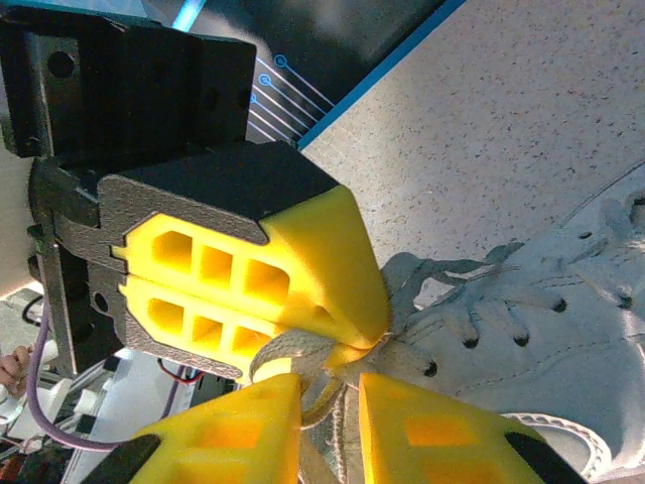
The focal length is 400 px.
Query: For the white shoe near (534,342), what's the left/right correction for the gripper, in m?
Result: Right by 0.053 meters.
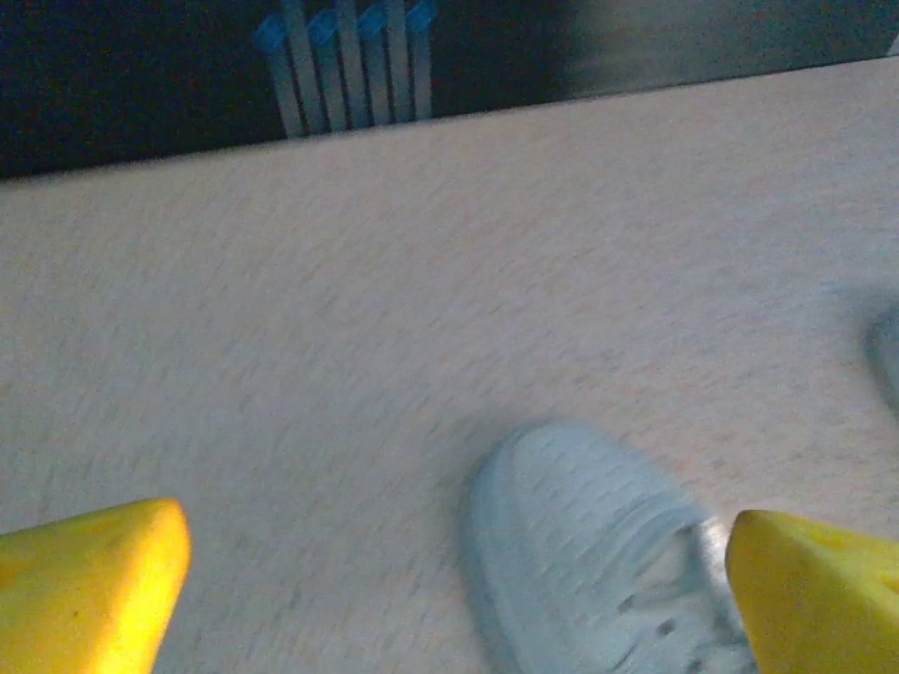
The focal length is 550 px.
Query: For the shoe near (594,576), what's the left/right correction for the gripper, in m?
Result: Right by 0.049 meters.
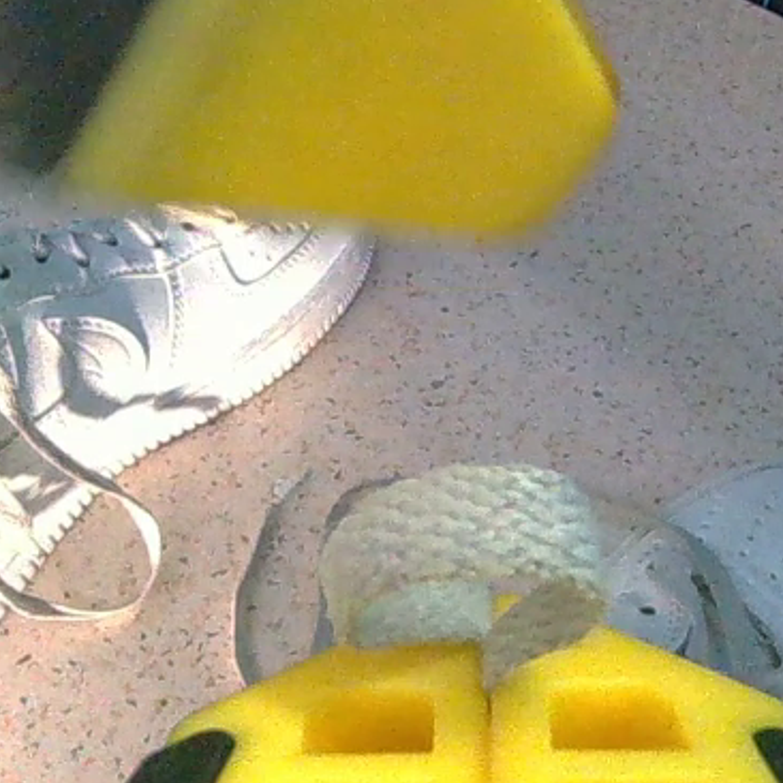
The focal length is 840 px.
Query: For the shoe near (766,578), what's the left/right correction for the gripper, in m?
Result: Right by 0.072 meters.
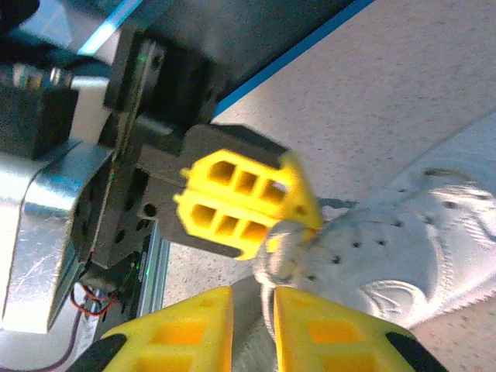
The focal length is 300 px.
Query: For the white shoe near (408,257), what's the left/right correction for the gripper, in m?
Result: Right by 0.075 meters.
